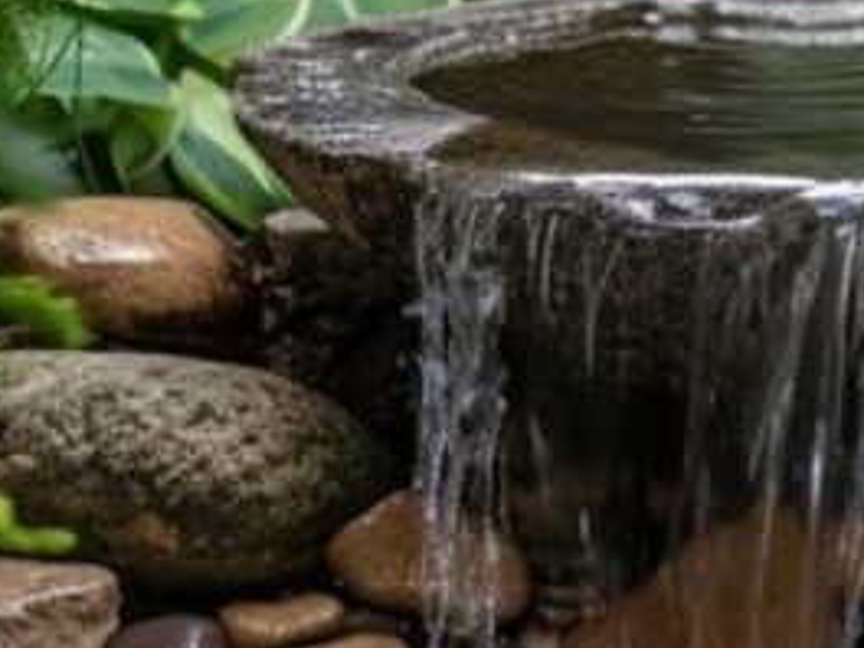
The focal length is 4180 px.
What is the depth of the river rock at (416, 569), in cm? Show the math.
Edge pixels: (342, 528), (523, 615)
Physical size ≈ 21.4 cm
Size in pixels = √((523 − 342)² + (615 − 528)²) = 201 px
Depth = focal length × physical size ÷ size in pixels = 4180 × 21.4 ÷ 201 = 445.0 cm
